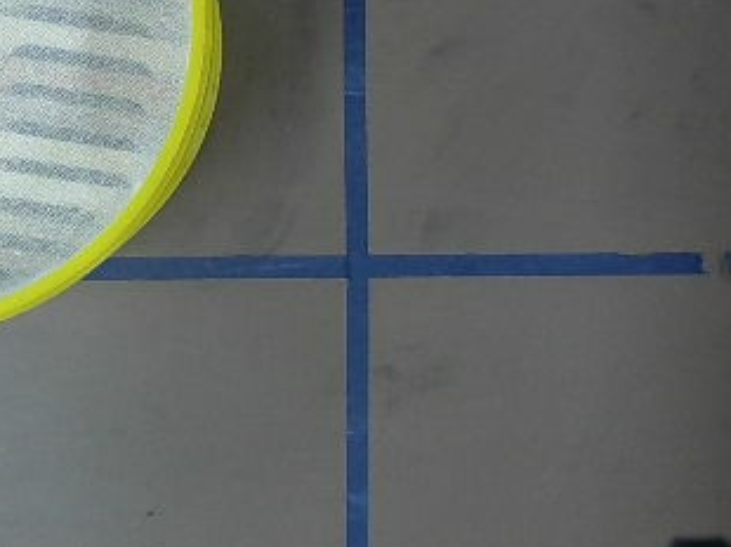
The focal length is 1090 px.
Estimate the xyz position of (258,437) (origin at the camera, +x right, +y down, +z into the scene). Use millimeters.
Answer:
(-48, 72, 492)

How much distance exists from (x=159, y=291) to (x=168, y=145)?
12.6cm

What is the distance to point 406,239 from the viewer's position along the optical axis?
0.49m

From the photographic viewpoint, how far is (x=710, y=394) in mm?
511

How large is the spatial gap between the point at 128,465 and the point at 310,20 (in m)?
0.21

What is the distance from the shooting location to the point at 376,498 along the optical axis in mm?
501

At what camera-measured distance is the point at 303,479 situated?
1.628 feet

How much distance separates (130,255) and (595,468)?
227mm

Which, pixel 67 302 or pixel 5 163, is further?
pixel 67 302

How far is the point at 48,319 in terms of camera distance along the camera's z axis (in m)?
0.48

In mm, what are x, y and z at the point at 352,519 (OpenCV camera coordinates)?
(-7, 109, 501)

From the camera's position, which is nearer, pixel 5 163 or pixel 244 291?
pixel 5 163

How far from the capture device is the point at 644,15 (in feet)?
1.60

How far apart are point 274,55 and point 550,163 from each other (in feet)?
0.43

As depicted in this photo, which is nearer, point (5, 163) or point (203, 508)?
point (5, 163)

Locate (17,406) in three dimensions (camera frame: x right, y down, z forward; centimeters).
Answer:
(-15.4, 5.9, 47.9)

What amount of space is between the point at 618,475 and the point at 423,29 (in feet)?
0.71

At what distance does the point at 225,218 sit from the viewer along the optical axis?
47.9 cm

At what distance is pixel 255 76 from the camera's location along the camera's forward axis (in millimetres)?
473

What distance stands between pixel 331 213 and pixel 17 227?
0.482 feet

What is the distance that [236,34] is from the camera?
0.47 metres
